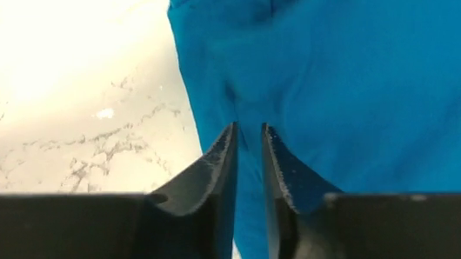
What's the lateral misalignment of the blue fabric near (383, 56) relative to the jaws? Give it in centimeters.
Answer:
It comes to 7.0 centimeters to the right.
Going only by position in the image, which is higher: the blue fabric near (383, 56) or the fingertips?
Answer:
In the image, the blue fabric near (383, 56) appears higher than the fingertips.
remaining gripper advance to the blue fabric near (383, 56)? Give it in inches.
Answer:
Still 1.8 inches.
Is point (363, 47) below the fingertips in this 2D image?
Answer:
No.
